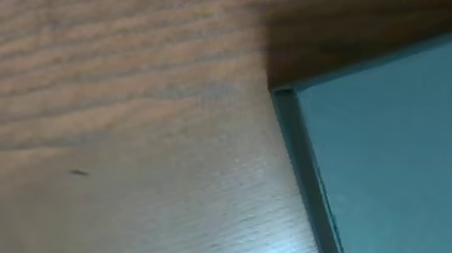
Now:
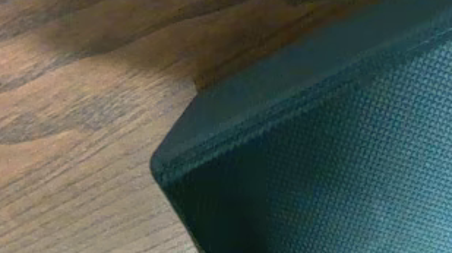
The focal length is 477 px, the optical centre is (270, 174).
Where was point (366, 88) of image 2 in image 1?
[375, 70]
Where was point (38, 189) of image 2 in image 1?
[167, 128]
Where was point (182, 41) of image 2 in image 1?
[265, 61]
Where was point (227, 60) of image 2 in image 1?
[286, 75]
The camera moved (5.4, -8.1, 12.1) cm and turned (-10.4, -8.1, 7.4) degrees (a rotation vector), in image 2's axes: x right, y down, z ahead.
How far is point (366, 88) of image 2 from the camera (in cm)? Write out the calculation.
In image 1: (375, 70)
Lens distortion: small
With the camera's turn undone = (375, 70) rotated by (10.4, 8.1, -7.4) degrees = (436, -51)
Shift in y = -51 - 88 = -139 px
Pixels from centre = -51 - 174 = -225 px
Depth = (focal length * move down - pixels from centre * move ahead) / shift = (477 * (-8.1) - (-225) * 12.1) / (-139) = (-3863.7 - (-2722.5)) / (-139) = -1141.2 / (-139) = 8.2 cm
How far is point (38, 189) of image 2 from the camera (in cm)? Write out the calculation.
In image 1: (167, 128)
Lens distortion: small
With the camera's turn undone = (167, 128) rotated by (10.4, 8.1, -7.4) degrees = (223, 50)
Shift in x = 223 - 38 = 185 px
Pixels from centre = 223 - 270 = -47 px
Depth = (focal length * move right - pixels from centre * move ahead) / shift = (477 * 5.4 - (-47) * 12.1) / 185 = (2575.8 - (-568.7)) / 185 = 3144.5 / 185 = 17.0 cm
